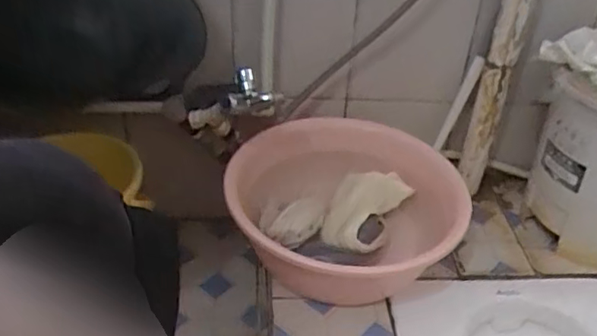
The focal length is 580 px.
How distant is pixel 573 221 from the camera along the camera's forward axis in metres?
0.93

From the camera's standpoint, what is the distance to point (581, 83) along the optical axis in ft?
2.77

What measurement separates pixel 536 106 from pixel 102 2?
75.8 cm

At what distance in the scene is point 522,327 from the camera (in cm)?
86.9

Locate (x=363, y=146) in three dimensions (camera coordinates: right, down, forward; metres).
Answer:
(0.108, -0.036, 0.970)

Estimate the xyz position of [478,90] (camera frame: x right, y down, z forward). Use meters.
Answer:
(0.305, -0.131, 0.990)

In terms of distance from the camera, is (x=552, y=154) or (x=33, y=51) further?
(x=33, y=51)

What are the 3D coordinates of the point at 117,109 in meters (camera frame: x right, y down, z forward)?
(-0.299, -0.096, 0.963)

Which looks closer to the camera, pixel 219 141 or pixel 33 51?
pixel 219 141

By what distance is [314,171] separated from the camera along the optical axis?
961mm

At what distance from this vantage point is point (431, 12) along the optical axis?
929 millimetres

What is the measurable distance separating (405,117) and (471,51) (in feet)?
0.55

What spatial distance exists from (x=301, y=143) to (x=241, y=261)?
291 mm

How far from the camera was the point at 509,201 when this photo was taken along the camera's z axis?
106.7cm

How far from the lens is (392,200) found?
93.9cm

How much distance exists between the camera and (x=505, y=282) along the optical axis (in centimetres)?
91.1

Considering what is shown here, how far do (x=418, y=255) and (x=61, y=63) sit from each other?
2.305 ft

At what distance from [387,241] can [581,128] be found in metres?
0.33

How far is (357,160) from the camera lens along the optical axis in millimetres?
972

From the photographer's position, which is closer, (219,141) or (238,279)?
(219,141)

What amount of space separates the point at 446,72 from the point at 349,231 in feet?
1.11
